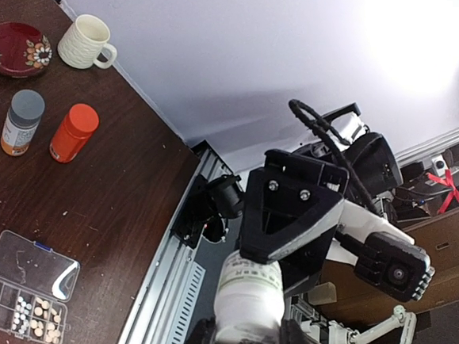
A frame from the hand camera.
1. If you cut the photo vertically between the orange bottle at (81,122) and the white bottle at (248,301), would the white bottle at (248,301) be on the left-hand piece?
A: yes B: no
B
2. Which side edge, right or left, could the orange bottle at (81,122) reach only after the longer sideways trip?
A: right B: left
A
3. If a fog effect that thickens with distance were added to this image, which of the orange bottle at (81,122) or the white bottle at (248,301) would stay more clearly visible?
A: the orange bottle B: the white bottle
B
